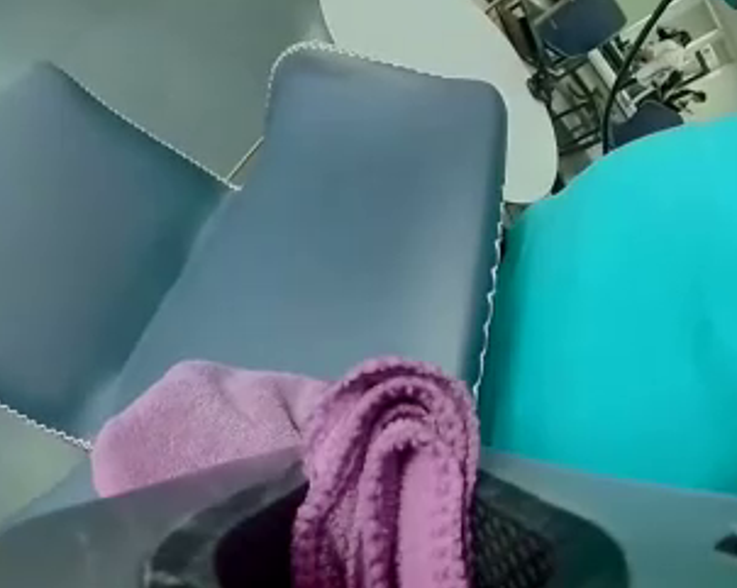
Prompt: Do you think pixel (x=623, y=113) or pixel (x=101, y=157) is closer to the camera?
Response: Pixel (x=101, y=157)

Prompt: Tell me the distance between the camera and pixel (x=242, y=123). (in centimeters)
Response: Approximately 104.1cm

Prompt: Pixel (x=657, y=118) and pixel (x=50, y=213): which one is nearer to the camera?
Response: Pixel (x=50, y=213)

